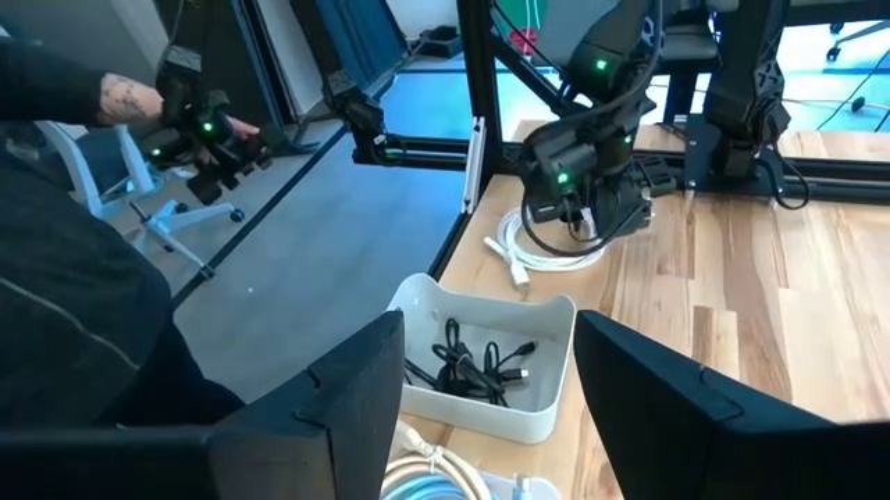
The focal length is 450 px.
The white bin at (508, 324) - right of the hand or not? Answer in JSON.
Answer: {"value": true}
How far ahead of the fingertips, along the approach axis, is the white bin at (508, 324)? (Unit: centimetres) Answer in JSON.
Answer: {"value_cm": 36.9}
